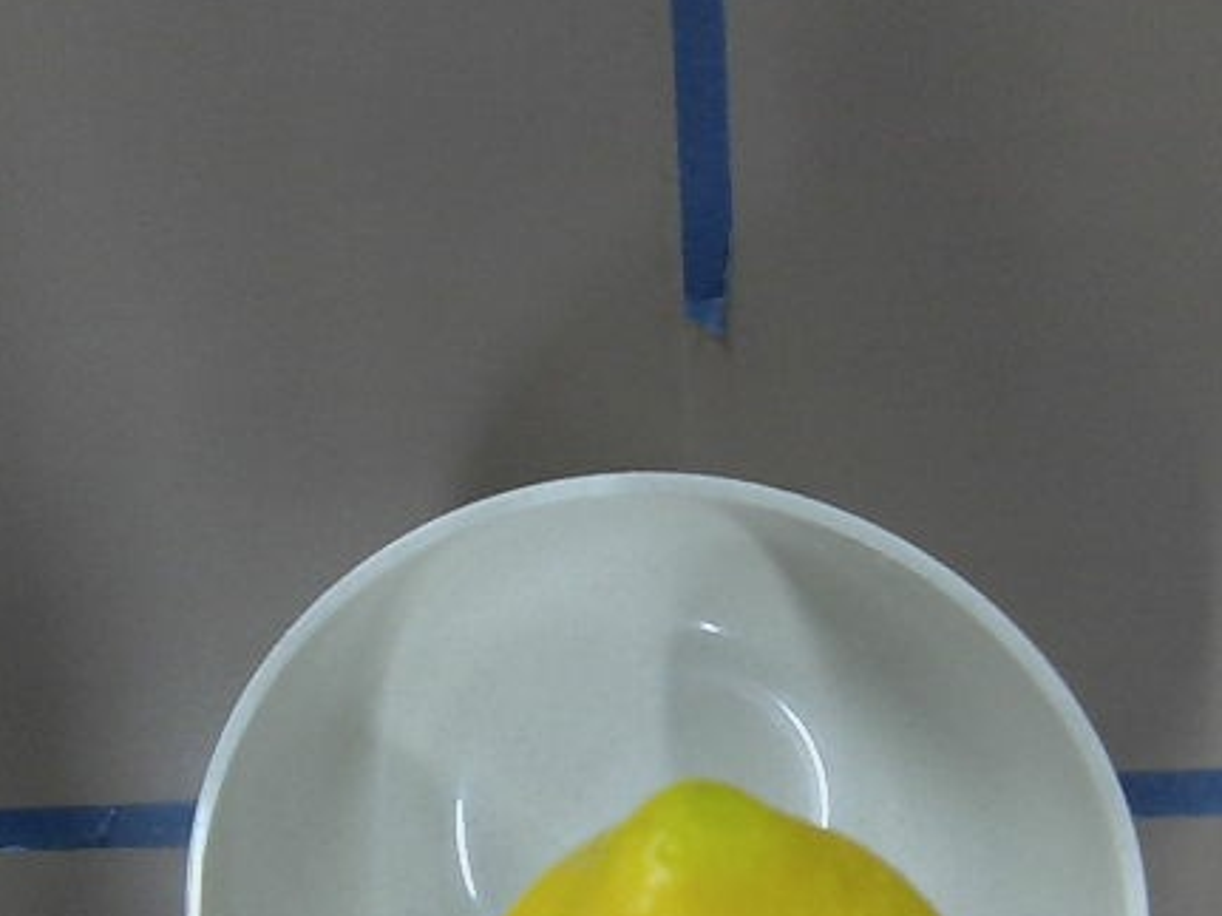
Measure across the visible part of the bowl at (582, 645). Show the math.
Physical size: about 14.1 cm
Edge pixels: (191, 847), (1113, 773)
Apparent size = sqrt((1113 - 191)^2 + (847 - 773)^2) = 925 px
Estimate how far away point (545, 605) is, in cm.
25.7
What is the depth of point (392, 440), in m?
0.267
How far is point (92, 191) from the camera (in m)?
0.262
